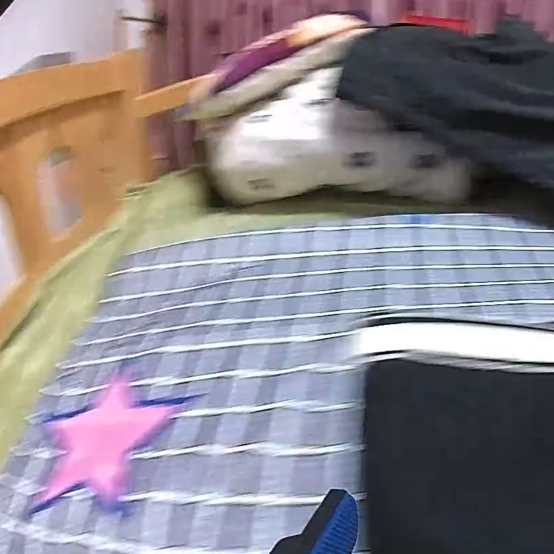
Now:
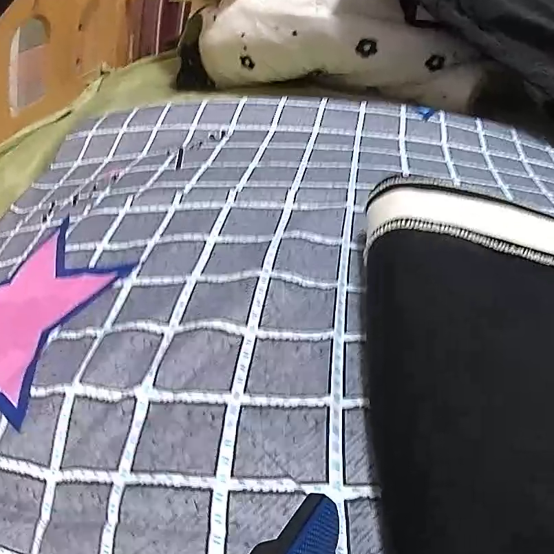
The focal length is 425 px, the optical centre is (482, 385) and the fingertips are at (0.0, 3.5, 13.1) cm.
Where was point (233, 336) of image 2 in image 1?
[262, 454]
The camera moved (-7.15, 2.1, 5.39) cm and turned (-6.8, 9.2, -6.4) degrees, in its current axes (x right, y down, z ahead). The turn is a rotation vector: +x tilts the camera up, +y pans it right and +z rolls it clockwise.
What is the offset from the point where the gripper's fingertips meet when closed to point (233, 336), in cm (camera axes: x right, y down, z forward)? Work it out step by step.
Same point in image 1: (262, 454)
Lens distortion: too large to triangulate
Estimated depth ~ 16.6 cm
Right of the camera ~ -11.1 cm
Down from the camera ~ -2.2 cm
From the fingertips = (right, down, depth) - fingertips = (-11.1, -2.2, 16.6) - (0.0, 3.5, 13.1) = (-11.1, -5.7, 3.5) cm
Between the fingers? no
